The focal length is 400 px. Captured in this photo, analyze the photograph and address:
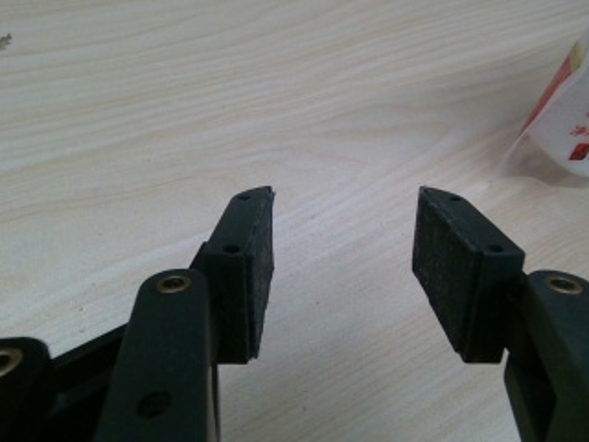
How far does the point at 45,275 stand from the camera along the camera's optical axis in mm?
147

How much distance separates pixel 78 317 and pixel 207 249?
8.5 centimetres

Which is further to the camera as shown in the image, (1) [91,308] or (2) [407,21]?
(2) [407,21]

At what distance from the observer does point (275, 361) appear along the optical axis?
0.134m

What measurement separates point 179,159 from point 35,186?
0.186 ft

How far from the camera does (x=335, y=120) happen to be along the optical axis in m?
0.201

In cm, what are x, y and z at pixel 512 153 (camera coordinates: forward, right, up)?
(17.8, 10.1, 3.1)

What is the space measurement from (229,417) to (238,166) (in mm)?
101

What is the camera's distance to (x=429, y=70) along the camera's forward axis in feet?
0.753

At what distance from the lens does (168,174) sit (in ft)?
0.574

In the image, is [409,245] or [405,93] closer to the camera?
[409,245]

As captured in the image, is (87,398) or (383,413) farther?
(383,413)

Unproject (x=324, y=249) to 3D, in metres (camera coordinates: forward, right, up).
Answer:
(0.159, 0.012, -0.011)

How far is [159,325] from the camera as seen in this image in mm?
65

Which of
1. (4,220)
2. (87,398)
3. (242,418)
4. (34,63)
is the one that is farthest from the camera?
(34,63)

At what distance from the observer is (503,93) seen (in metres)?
0.224

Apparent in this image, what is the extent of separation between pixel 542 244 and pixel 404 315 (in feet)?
0.247

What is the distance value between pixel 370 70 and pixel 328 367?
0.166 metres

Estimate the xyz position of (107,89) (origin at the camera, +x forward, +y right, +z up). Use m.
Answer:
(0.201, -0.091, 0.065)

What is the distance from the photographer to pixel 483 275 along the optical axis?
76 mm

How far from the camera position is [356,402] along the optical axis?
0.129 metres

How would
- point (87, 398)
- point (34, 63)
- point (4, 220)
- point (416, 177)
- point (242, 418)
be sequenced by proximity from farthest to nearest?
point (34, 63)
point (416, 177)
point (4, 220)
point (242, 418)
point (87, 398)

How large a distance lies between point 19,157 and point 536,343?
0.645ft
